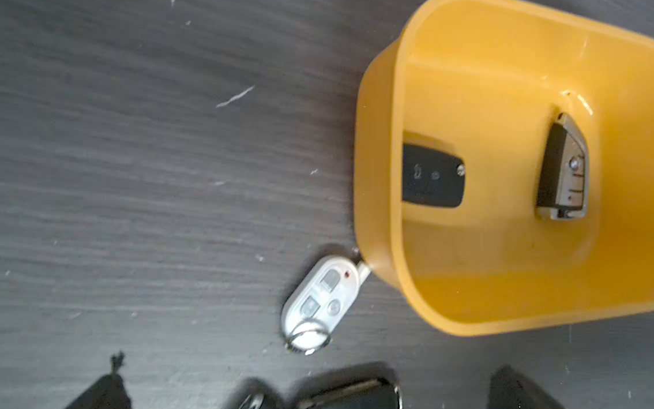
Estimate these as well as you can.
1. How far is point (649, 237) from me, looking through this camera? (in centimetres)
28.7 centimetres
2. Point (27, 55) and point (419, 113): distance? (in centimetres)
21.9 centimetres
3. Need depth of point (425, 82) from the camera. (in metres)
0.256 metres
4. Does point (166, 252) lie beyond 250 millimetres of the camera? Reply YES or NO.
NO
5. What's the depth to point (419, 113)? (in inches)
10.1 inches
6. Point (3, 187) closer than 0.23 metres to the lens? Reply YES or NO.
YES
